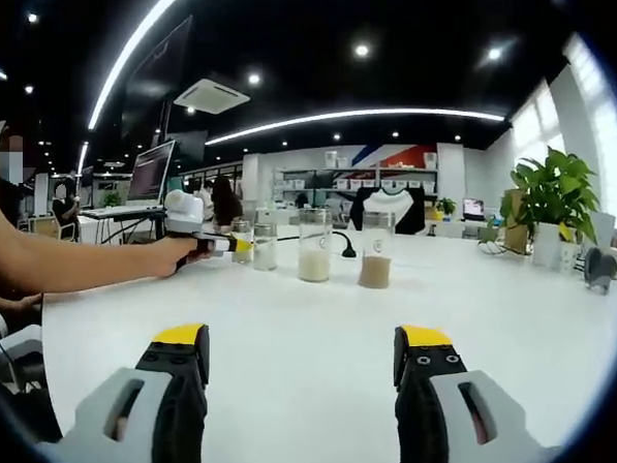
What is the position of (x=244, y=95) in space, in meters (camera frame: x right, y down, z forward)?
(-0.933, -2.017, 2.683)

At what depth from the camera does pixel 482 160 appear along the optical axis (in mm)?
3716

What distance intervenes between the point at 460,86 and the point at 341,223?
12.010 ft

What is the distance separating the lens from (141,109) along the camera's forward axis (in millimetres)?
580

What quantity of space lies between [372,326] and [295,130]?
5.56 meters

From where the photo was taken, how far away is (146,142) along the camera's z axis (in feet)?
12.15

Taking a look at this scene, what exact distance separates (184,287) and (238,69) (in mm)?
3252

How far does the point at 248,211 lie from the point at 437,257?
2.42m

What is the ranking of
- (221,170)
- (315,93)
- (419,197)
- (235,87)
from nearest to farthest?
(419,197)
(235,87)
(315,93)
(221,170)

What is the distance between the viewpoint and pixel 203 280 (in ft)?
1.10

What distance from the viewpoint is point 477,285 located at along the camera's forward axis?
307 millimetres

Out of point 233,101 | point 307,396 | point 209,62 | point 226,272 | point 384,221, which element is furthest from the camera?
point 233,101

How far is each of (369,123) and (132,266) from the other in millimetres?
5236

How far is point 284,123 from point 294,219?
6.541ft

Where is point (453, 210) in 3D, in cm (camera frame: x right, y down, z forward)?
(205.7, -29.6, 260.3)

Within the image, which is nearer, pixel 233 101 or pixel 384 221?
pixel 384 221

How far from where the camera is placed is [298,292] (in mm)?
314

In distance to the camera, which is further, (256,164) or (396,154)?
(256,164)

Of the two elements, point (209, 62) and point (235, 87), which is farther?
point (235, 87)

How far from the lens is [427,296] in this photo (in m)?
0.29

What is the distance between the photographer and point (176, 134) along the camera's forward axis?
1679mm

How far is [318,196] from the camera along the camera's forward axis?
3.90m

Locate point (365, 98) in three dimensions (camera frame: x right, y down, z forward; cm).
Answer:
(104.8, -240.1, 333.9)
